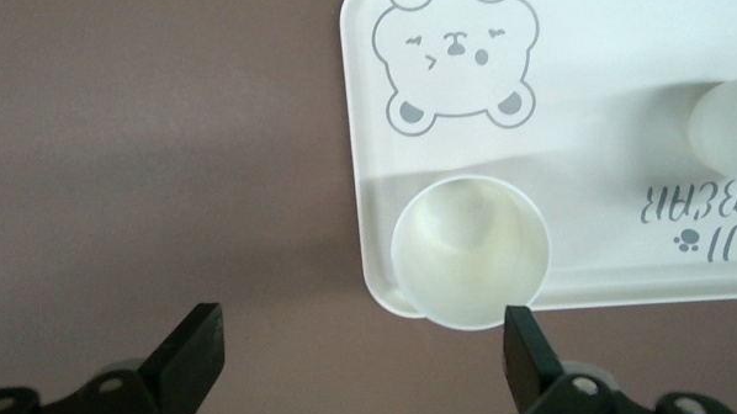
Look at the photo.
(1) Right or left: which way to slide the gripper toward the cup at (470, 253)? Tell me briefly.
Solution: Right, judging by the image.
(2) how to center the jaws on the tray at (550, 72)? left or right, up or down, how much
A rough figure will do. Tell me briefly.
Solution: Jog 11 cm right and 10 cm up.
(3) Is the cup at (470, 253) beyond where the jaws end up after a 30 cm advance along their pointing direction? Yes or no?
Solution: no
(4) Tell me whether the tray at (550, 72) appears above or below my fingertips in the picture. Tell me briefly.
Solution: In the picture, the tray at (550, 72) is above the fingertips.
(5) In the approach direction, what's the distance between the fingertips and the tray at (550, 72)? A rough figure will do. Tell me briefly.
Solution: That'd be 14 cm.
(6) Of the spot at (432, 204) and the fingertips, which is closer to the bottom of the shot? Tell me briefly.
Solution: The fingertips are closer to the bottom edge than the spot at (432, 204).
